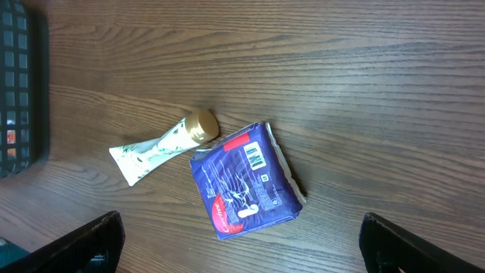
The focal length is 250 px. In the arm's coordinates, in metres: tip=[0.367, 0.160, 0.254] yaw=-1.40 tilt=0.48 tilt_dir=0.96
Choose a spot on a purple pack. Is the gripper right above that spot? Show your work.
Purple pack: at (253, 198)
Going straight down, the gripper lands at: (306, 143)
Error right in the picture ≈ -0.058 m
Error up in the picture ≈ -0.067 m
Picture right, in the arm's axes = (cos(yaw), sin(yaw)) = (cos(-1.40), sin(-1.40)) = (0.170, -0.985)
Picture up, in the arm's axes = (-sin(yaw), cos(yaw)) = (0.985, 0.170)
Move = error right × picture right + error up × picture up = -0.058 × (0.170, -0.985) + (-0.067) × (0.985, 0.170) = (-0.076, 0.046) m
Goal = tip + move = (0.367, 0.160) + (-0.076, 0.046) = (0.291, 0.206) m
Length of the move = √((-0.076)² + 0.046²) = 0.089 m
Lined up (within 0.02 m)? 0.089 ≥ 0.02, so no
